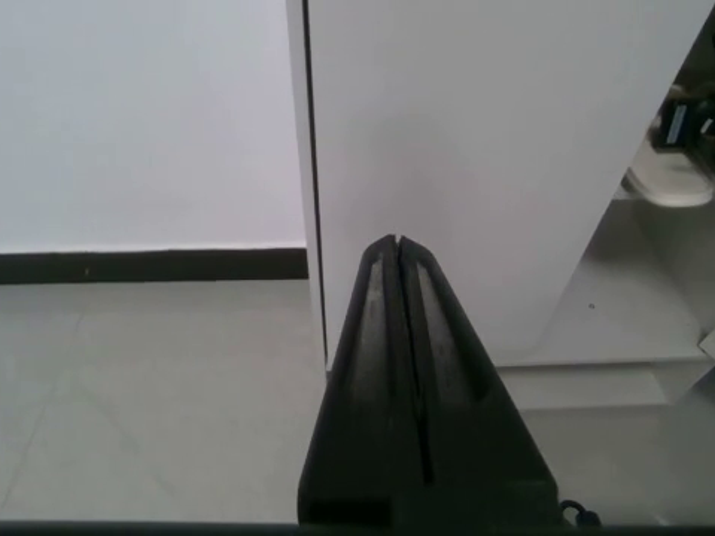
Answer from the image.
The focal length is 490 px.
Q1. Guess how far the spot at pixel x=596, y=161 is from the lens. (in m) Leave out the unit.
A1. 0.34

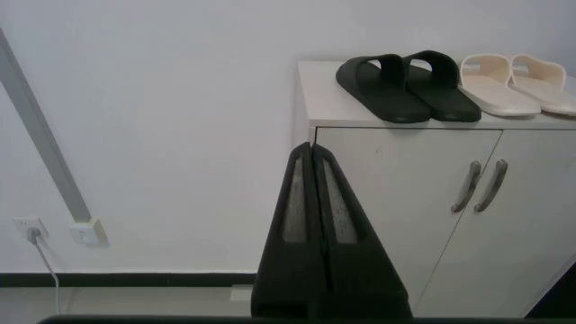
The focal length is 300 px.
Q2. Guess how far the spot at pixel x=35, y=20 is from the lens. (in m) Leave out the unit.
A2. 0.51

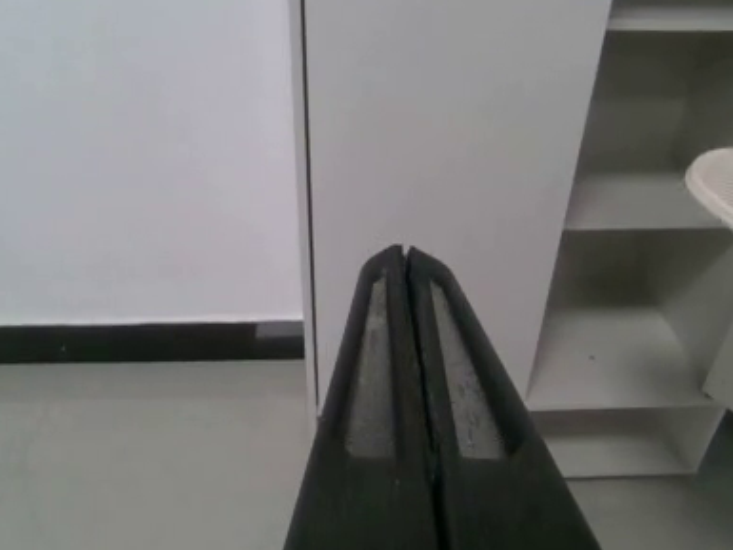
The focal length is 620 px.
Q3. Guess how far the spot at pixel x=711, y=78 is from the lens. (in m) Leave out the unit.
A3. 0.73

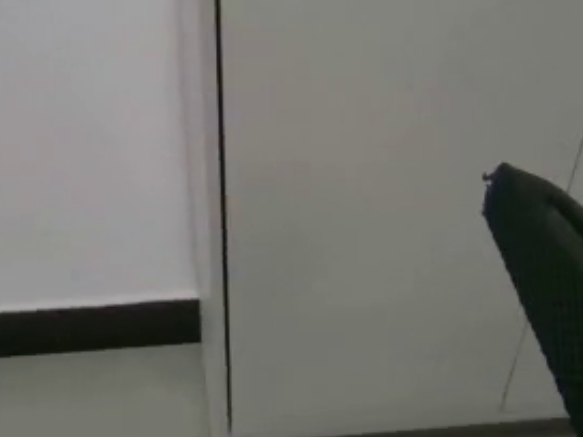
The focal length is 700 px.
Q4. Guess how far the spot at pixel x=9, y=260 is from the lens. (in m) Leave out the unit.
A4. 0.73

